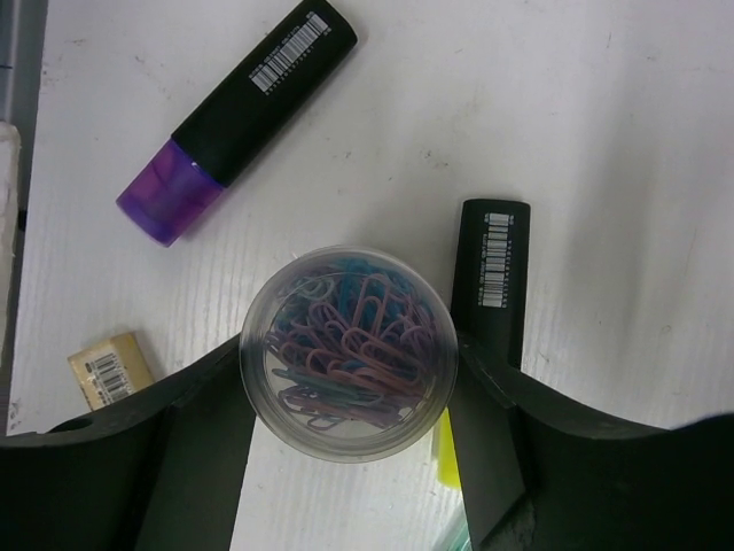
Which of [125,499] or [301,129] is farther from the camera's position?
[301,129]

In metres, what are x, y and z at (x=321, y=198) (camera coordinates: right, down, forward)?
(-0.018, -0.031, 0.173)

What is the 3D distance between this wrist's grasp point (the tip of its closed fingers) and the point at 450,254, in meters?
0.050

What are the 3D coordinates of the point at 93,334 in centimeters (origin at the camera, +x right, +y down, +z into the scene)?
(-11.3, 2.3, 18.4)

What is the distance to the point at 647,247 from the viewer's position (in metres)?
0.165

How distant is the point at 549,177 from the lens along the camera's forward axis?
0.166 metres

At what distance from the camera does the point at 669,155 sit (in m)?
0.162

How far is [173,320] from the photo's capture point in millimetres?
181

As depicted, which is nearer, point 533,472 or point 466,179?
point 533,472

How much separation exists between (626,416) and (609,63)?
0.427 ft

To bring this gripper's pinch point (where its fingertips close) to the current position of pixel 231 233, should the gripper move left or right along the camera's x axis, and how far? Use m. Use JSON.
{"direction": "left", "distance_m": 0.049}

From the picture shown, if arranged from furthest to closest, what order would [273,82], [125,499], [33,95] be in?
[33,95]
[273,82]
[125,499]

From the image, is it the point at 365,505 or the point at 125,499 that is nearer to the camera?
the point at 125,499

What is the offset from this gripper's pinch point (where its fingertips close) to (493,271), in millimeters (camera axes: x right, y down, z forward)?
(49, -22, 9)

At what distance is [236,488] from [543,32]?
0.588ft

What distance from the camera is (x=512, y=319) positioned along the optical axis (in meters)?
0.158

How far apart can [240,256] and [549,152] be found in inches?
4.85

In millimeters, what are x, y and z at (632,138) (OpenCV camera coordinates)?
(95, -51, 162)

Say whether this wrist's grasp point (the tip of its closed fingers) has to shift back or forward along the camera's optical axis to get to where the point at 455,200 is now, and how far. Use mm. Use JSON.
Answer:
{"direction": "forward", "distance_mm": 20}

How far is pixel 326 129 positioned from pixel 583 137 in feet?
0.310

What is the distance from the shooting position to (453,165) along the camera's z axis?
0.552 feet

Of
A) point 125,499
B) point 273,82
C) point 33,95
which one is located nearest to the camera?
point 125,499

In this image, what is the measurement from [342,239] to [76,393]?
129 mm

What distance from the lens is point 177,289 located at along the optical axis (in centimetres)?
18.0

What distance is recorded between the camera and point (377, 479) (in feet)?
0.590

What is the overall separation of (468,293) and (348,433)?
7.0 centimetres

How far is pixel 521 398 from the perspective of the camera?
0.086m
